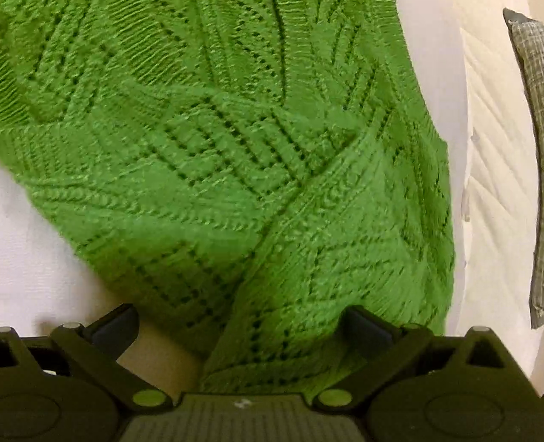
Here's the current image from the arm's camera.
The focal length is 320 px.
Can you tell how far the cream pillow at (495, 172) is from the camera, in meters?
0.28 m
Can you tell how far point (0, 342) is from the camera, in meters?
0.06 m
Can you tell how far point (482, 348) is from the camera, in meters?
0.08 m
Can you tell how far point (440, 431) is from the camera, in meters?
0.04 m
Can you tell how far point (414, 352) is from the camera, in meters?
0.08 m
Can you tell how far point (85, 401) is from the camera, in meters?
0.05 m
